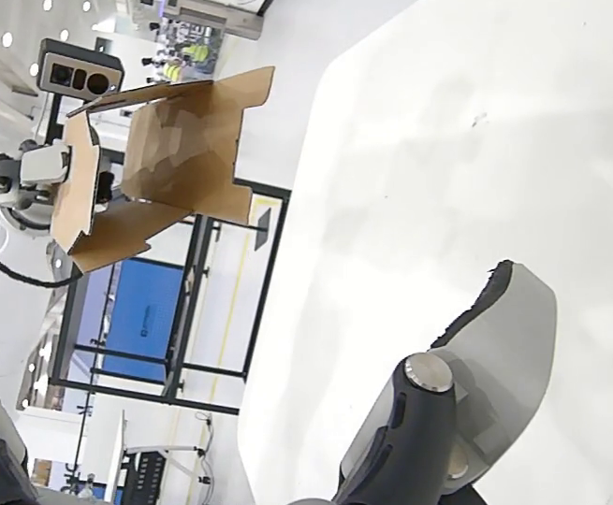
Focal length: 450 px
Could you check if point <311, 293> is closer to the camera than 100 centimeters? Yes
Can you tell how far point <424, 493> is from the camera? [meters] 0.069
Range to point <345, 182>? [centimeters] 52.7
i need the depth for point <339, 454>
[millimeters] 426
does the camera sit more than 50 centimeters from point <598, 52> No
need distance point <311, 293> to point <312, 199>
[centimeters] 13.0
